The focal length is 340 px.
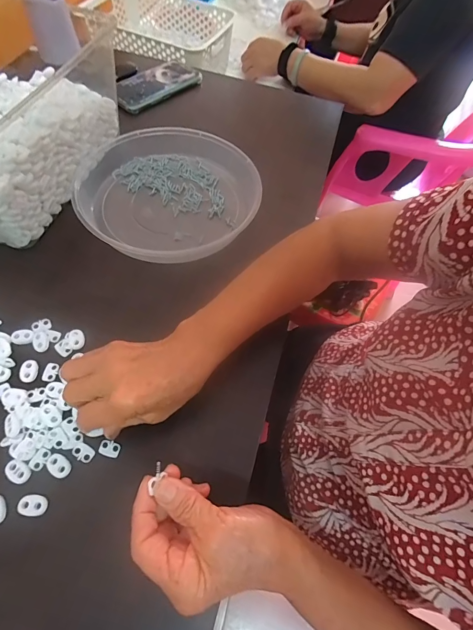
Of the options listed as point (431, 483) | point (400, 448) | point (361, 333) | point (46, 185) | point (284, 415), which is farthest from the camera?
point (284, 415)

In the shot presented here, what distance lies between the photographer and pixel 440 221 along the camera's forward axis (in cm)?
25.2

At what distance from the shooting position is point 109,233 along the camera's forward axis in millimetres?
419

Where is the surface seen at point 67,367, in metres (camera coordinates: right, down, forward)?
(-0.143, 0.045, 0.284)

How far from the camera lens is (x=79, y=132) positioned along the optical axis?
0.423 meters

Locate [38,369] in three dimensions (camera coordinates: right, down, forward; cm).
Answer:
(-20.0, 5.5, 33.8)

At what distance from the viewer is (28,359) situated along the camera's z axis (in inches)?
13.41

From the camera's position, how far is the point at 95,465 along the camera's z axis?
300 millimetres

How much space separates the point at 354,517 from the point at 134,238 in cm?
40.5

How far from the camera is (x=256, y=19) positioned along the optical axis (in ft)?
3.354

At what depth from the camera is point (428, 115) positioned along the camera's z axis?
1.038 metres

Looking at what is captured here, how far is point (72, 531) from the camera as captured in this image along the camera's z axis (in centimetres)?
27.7

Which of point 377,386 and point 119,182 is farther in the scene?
point 119,182

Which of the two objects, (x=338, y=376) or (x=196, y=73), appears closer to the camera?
(x=338, y=376)

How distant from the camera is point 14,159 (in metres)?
0.343

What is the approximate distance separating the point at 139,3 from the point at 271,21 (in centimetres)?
41.8

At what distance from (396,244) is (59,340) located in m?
0.343

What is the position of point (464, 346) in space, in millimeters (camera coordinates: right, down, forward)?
(165, 23, 242)

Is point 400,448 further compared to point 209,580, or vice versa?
point 400,448

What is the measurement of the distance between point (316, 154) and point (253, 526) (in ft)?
2.441

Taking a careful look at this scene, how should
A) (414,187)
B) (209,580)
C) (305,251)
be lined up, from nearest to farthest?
(209,580) < (305,251) < (414,187)

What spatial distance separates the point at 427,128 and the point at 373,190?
0.341 m

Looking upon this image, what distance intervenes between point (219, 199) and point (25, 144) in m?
0.230
